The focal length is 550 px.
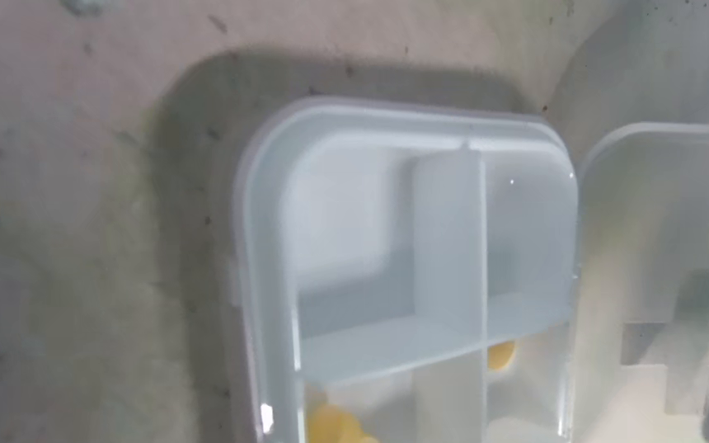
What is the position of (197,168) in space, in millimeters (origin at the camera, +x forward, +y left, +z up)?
(84, 19, 6)

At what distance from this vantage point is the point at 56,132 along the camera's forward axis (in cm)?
7.6

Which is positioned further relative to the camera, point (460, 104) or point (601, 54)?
point (601, 54)

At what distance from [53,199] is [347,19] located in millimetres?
45

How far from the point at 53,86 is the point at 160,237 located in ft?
0.061

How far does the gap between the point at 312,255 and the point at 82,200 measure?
0.096ft

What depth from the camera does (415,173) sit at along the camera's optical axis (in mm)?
100

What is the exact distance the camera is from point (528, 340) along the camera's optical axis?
107 mm

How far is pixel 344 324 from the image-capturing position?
9.6cm

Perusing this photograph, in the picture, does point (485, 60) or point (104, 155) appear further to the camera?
point (485, 60)

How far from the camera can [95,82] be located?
7.8 cm

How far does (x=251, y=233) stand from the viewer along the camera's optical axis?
8.0 centimetres

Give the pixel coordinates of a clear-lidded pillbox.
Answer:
(407, 379)

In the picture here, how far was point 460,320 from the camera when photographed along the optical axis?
0.094 meters

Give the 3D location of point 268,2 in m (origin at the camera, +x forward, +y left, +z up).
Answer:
(0.087, 0.010, 0.027)

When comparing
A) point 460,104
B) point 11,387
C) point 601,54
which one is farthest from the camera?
point 601,54

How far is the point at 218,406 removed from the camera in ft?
0.287
